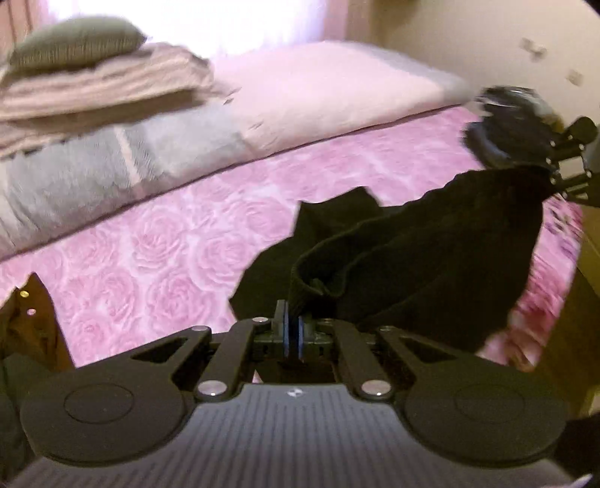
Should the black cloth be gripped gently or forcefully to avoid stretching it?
Gently
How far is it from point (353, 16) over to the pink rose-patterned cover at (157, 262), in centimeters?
230.2 cm
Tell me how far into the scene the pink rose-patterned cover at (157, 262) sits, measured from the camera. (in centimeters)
48.2 cm
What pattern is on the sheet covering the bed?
Large pink roses
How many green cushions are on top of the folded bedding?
One
